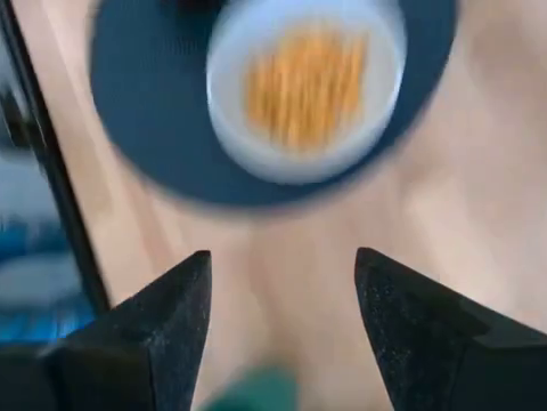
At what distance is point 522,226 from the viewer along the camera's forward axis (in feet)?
1.010

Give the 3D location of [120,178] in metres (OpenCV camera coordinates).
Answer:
(-0.179, -0.031, 0.417)

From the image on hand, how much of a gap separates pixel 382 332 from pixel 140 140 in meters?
0.373

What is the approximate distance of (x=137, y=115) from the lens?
1.338 feet

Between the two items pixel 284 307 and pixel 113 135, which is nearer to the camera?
pixel 284 307

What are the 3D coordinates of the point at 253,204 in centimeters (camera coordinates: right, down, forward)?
(-2.1, -0.1, 36.8)

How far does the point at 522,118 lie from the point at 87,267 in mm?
458

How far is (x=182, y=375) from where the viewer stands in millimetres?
73

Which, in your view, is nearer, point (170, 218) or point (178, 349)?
point (178, 349)

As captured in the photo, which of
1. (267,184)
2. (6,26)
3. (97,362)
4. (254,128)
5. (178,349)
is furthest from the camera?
(6,26)

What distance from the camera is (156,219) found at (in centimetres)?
40.1

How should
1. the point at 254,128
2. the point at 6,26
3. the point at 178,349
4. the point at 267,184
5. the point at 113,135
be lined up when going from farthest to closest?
1. the point at 6,26
2. the point at 113,135
3. the point at 267,184
4. the point at 254,128
5. the point at 178,349

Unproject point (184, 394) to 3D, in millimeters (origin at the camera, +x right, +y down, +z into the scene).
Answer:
(-18, 39, 74)

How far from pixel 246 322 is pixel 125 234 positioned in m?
0.171

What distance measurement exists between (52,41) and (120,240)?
11.08 inches

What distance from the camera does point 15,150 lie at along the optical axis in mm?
462

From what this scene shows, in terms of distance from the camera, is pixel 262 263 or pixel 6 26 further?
pixel 6 26

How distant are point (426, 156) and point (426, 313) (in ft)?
0.923

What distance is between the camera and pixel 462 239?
0.319m

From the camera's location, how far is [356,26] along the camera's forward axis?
0.996ft

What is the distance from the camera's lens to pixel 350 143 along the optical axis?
30.0 centimetres

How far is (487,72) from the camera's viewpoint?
0.319 metres

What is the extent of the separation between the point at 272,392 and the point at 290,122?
232mm
